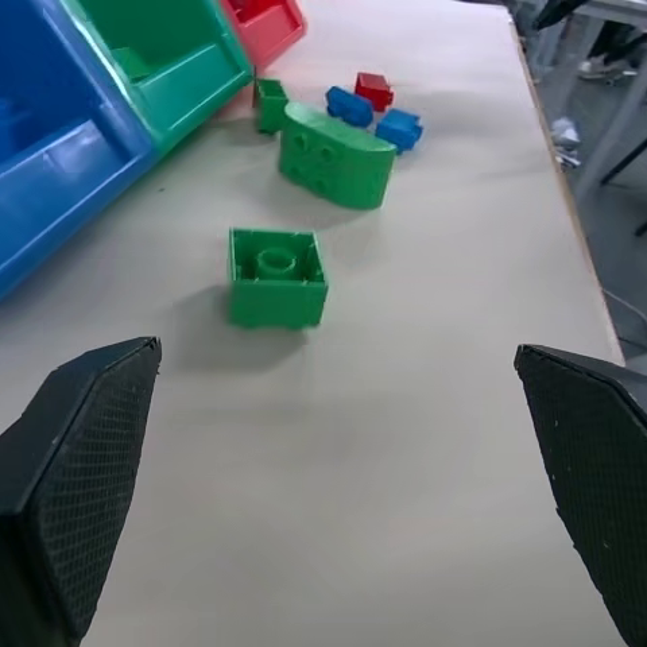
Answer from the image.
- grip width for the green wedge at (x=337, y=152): 1.4 inches
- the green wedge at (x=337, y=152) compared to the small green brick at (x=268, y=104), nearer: The green wedge
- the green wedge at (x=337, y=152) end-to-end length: 2.3 inches
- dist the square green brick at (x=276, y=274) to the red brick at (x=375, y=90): 8.6 inches
